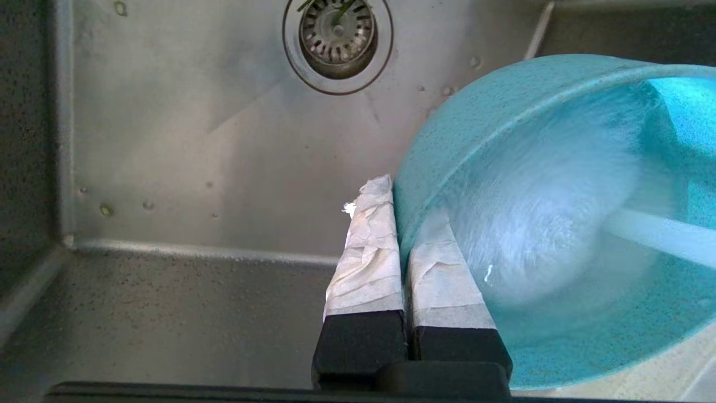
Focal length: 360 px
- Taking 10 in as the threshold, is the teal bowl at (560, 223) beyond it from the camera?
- no
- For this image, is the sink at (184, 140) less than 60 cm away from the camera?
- yes
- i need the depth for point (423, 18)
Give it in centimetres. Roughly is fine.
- 37 cm
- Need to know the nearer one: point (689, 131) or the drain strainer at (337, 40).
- point (689, 131)
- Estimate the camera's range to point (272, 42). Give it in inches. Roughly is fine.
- 13 in
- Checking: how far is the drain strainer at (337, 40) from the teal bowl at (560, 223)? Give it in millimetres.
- 289 mm
